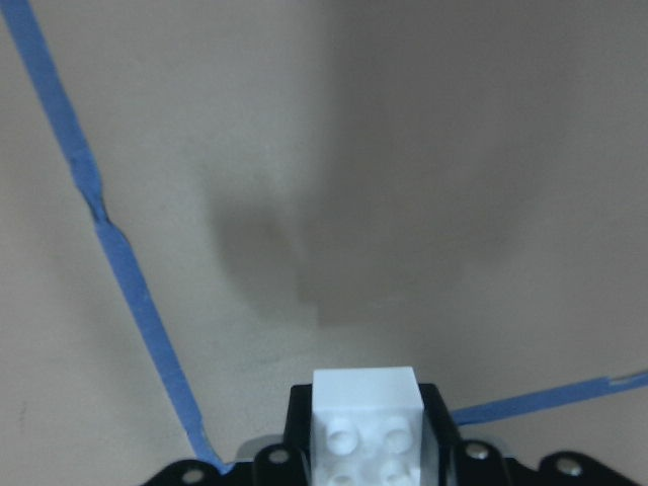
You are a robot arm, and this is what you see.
Q: Tell me the distance between the camera and the surface at column 130, row 315. [mm]
A: The image puts the surface at column 130, row 315 at a depth of 186 millimetres.
Q: How much distance separates the camera from the surface at column 30, row 295 (mm)?
A: The depth of the surface at column 30, row 295 is 182 millimetres.
Q: What's the 3D distance the surface at column 130, row 315 to the surface at column 30, row 295 (mm)?
A: Straight-line distance, the surface at column 130, row 315 to the surface at column 30, row 295: 38 millimetres.
Q: Give an estimate of the distance between the surface at column 49, row 146 and the surface at column 550, row 426. [mm]
A: The estimated distance from the surface at column 550, row 426 to the surface at column 49, row 146 is 231 millimetres.
Q: Let me check the distance from the surface at column 503, row 395 to the surface at column 370, row 386. [mm]
A: The direct distance between the surface at column 503, row 395 and the surface at column 370, row 386 works out to 90 millimetres.
Q: What's the range from the camera to the surface at column 591, row 425 (mm)?
A: The distance between the camera and the surface at column 591, row 425 comes out to 207 millimetres.
Q: Please tell me the depth of the surface at column 49, row 146 as seen from the camera. [mm]
A: In camera coordinates, the surface at column 49, row 146 has a depth of 164 millimetres.
